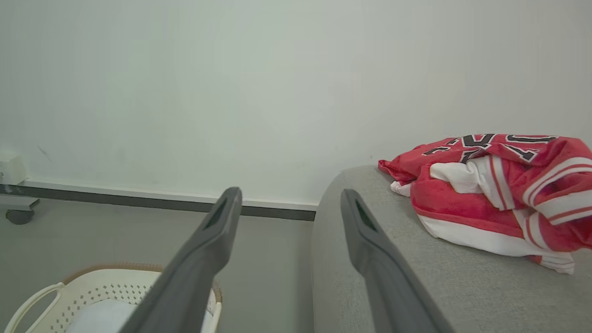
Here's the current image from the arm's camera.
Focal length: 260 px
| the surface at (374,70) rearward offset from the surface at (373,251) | 575 mm. |
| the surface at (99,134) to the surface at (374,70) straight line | 809 mm. |
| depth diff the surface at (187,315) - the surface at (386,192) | -347 mm. |
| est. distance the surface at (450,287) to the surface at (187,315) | 273 mm. |
